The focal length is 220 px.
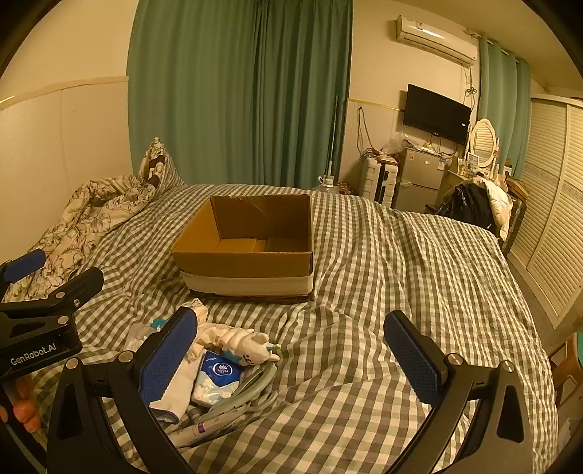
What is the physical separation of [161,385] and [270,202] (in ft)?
1.399

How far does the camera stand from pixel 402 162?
1.710 m

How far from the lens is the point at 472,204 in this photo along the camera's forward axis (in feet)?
3.275

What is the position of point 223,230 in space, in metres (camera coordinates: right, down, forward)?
(-0.157, -0.033, 0.504)

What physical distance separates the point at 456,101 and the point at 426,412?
2559 mm

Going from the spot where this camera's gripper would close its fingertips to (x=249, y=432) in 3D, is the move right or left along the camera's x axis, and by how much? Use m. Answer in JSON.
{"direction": "left", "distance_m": 0.036}

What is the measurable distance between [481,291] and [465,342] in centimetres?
16.2

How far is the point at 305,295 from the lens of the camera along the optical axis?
1.193 feet

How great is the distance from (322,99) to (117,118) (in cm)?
192.9

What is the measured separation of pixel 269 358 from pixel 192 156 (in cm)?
139.0

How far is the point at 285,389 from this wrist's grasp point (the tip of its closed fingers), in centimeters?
14.7

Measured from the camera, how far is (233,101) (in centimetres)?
160.1

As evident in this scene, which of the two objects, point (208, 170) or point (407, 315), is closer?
point (407, 315)

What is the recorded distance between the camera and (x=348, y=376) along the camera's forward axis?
212 mm

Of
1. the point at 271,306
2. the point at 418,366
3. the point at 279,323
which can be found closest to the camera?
the point at 418,366

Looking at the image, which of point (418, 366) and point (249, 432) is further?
point (249, 432)

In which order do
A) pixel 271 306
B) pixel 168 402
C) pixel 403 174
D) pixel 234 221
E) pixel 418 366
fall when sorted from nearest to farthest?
pixel 418 366 < pixel 168 402 < pixel 271 306 < pixel 234 221 < pixel 403 174

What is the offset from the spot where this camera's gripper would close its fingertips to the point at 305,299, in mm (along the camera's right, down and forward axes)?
(24, 56, 241)

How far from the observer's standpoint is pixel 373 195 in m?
1.830

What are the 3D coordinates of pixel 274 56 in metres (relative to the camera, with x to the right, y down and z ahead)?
(-0.170, -1.959, 1.731)

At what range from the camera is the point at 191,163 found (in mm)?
1290

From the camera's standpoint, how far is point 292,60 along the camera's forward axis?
172.5cm

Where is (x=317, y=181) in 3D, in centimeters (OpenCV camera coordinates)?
(28.5, -69.0, 239.2)

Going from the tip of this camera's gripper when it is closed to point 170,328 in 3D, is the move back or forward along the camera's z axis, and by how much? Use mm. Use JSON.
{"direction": "back", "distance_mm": 50}

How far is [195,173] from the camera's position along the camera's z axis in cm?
136.1

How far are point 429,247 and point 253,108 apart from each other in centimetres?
220.1

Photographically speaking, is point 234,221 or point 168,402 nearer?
point 168,402
